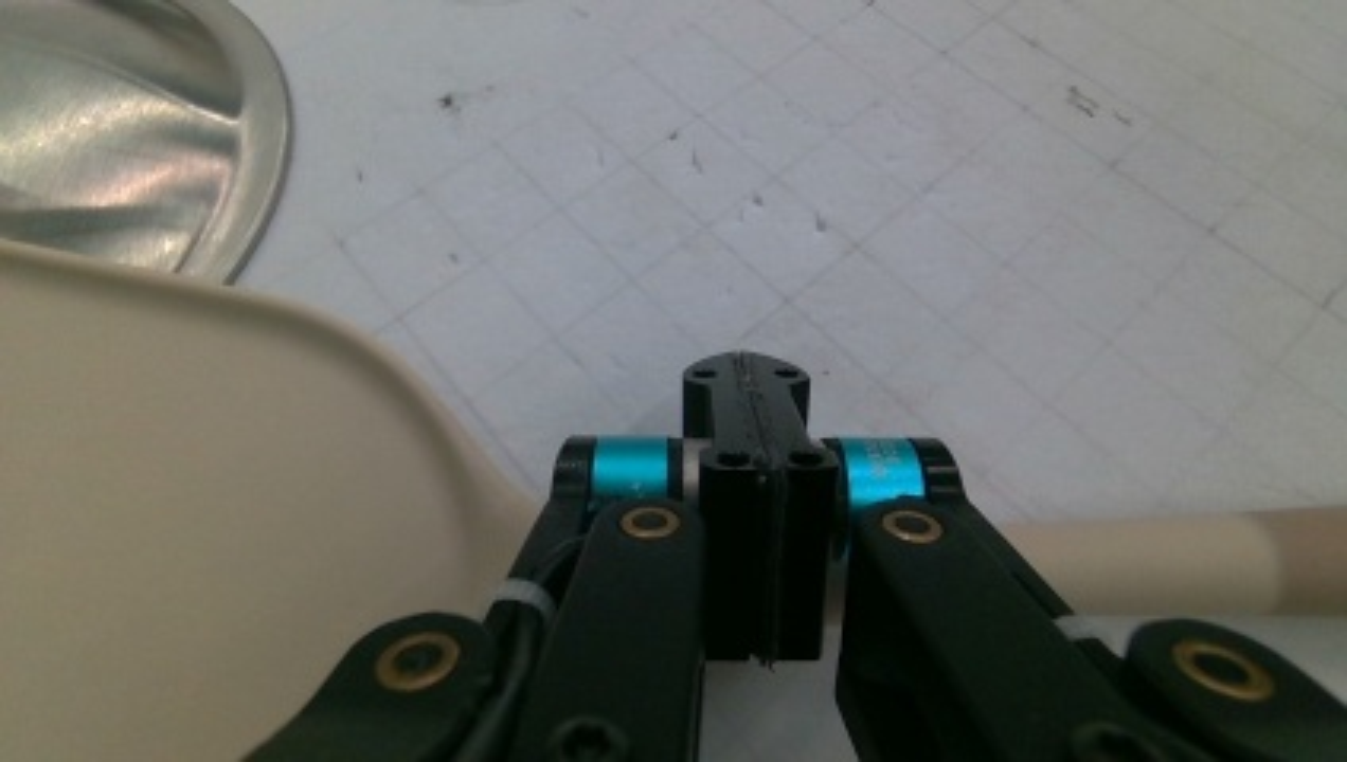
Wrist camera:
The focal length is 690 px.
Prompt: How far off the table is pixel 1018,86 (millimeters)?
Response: 0 mm

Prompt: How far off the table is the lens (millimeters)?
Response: 114 mm

